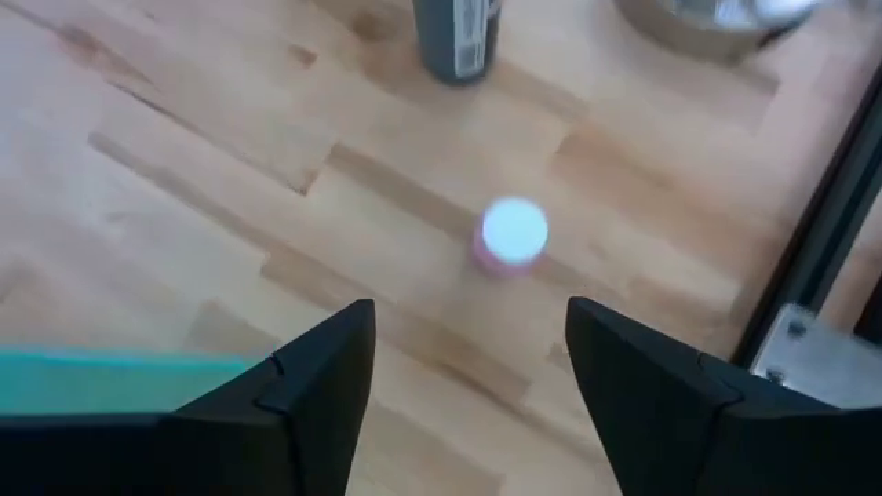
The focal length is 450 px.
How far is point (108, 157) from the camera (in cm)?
30.5
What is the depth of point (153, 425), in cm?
3.5
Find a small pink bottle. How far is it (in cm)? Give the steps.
Location: (513, 226)
Endpoints: (481, 222), (540, 251)
Size in the image = √((540 − 481)² + (251 − 222)²) = 66 px
Actual size ≈ 2.7 cm
Distance = focal length × actual size ÷ size in the image = 450 × 2.7 ÷ 66 = 18.4 cm
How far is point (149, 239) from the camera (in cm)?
29.7
